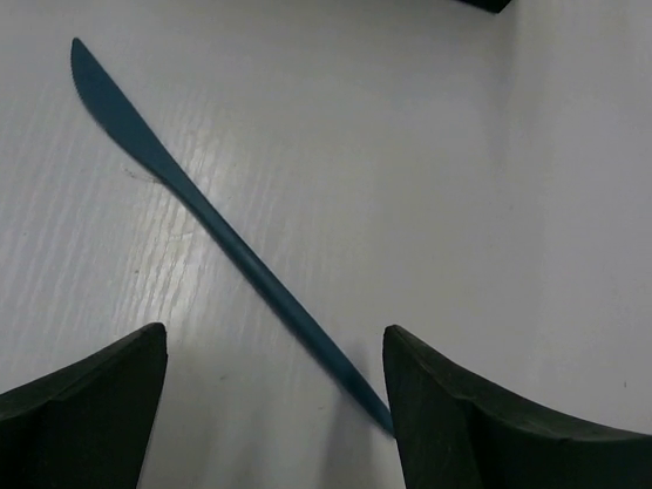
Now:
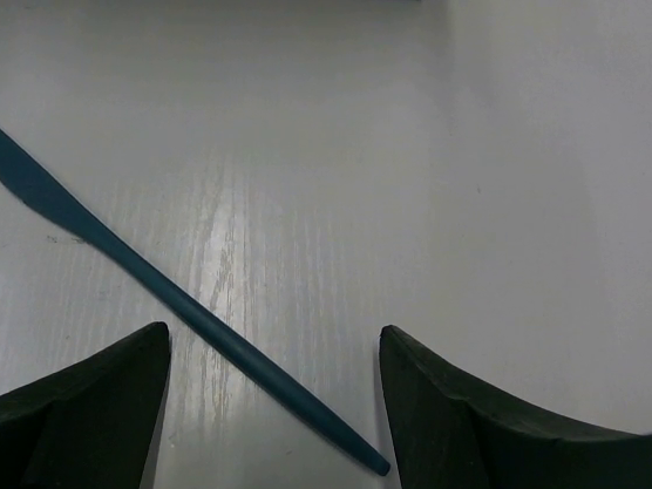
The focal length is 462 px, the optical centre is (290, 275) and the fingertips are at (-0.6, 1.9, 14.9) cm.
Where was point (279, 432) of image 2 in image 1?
[314, 389]
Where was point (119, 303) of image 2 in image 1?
[185, 246]
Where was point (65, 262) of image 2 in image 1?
[139, 197]
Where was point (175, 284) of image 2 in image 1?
[238, 236]
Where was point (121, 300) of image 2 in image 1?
[187, 243]
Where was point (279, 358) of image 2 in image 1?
[321, 320]
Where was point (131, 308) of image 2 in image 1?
[196, 252]
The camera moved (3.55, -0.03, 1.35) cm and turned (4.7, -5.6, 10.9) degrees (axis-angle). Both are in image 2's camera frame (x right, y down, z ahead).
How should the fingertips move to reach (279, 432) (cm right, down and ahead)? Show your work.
Match in image 1: (314, 389)
Lens distortion: small
Without the rotation = (314, 389) rotated by (-4.7, 5.6, -10.9) degrees = (386, 420)
Disparity in x = 386 - 279 = 107 px
Pixels from centre = 386 - 290 = 96 px
Depth = (focal length × move right - pixels from centre × move ahead) / disparity = (462 × 3.55 - 96 × 1.35) / 107 = (1640.1 - 129.6) / 107 = 1510.5 / 107 = 14.1 cm
Right of the camera = (x - centre x) × depth / focal length = (279 - 290) × 14.1 / 462 = -0.3 cm
Down from the camera = (y - centre y) × depth / focal length = (432 - 275) × 14.1 / 462 = 4.8 cm
Offset = (right, down, depth) - fingertips = (-0.3, 4.8, 14.1) - (-0.6, 1.9, 14.9) = (0.3, 2.9, -0.8) cm
Would the fingertips close on that exact spot? maybe
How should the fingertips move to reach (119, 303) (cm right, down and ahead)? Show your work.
Match in image 1: (185, 246)
Lens distortion: small
Without the rotation = (185, 246) rotated by (-4.7, 5.6, -10.9) degrees = (231, 300)
Disparity in x = 231 - 119 = 112 px
Pixels from centre = 231 - 290 = -59 px
Depth = (focal length × move right - pixels from centre × move ahead) / disparity = (462 × 3.55 - (-59) × 1.35) / 112 = (1640.1 - (-79.65)) / 112 = 1719.75 / 112 = 15.4 cm
Right of the camera = (x - centre x) × depth / focal length = (119 - 290) × 15.4 / 462 = -5.7 cm
Down from the camera = (y - centre y) × depth / focal length = (303 - 275) × 15.4 / 462 = 0.9 cm
Offset = (right, down, depth) - fingertips = (-5.7, 0.9, 15.4) - (-0.6, 1.9, 14.9) = (-5.1, -1.0, 0.5) cm
Would the fingertips close on that exact spot? no
